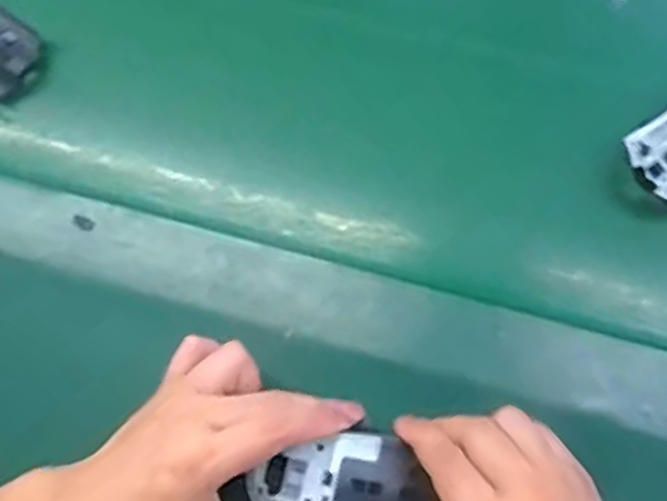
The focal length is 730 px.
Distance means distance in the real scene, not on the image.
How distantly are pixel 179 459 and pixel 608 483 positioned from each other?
23.7 centimetres

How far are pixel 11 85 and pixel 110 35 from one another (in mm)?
689

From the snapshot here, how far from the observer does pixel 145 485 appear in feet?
1.31

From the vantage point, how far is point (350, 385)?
45.1 cm

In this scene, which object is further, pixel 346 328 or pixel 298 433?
pixel 346 328

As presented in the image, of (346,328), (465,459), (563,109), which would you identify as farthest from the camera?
(563,109)

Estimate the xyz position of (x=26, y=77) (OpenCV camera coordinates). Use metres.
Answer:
(-0.213, -0.124, 0.552)

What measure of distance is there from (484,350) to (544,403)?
4.8cm

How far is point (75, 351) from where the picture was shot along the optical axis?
19.34 inches

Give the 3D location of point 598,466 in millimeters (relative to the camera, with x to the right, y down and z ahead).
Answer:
(155, 126, 415)

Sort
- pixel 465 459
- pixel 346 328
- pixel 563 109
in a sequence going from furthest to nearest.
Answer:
1. pixel 563 109
2. pixel 346 328
3. pixel 465 459

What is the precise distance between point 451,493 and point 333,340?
123mm

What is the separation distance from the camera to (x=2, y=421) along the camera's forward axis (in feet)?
1.61

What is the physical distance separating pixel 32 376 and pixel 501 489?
0.30m

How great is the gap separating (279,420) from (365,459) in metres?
0.05

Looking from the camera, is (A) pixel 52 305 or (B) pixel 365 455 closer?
(B) pixel 365 455

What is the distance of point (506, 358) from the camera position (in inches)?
17.49

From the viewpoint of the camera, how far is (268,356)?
461mm

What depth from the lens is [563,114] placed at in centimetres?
80.7

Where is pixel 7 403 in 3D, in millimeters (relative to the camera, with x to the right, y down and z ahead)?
(-194, 92, 493)

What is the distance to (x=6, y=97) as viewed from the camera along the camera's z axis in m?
0.55

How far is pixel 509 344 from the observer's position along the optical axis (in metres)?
0.45
